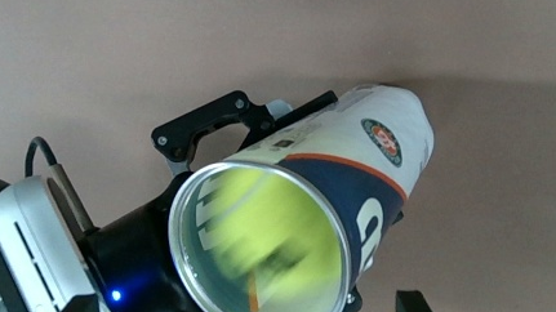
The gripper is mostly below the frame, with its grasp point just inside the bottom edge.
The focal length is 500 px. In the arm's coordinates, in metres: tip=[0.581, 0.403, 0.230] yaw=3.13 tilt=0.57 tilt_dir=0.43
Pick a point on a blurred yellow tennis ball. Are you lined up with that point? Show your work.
Blurred yellow tennis ball: pixel (253, 245)
Where the gripper would land: (314, 228)
Offset right in the picture ≈ -0.025 m
Offset up in the picture ≈ -0.011 m
Picture right, in the arm's axes = (cos(yaw), sin(yaw)) = (cos(3.13), sin(3.13)) = (-1.000, 0.012)
Picture up, in the arm's axes = (-sin(yaw), cos(yaw)) = (-0.012, -1.000)
Move = offset right * picture right + offset up * picture up = -0.025 * (-1.000, 0.012) + (-0.011) * (-0.012, -1.000) = (0.025, 0.011) m
Goal = tip + move = (0.581, 0.403) + (0.025, 0.011) = (0.606, 0.414) m
Distance to move = sqrt(0.025^2 + 0.011^2) = 0.027 m
Lined up (within 0.02 m)? 0.027 >= 0.02, so no
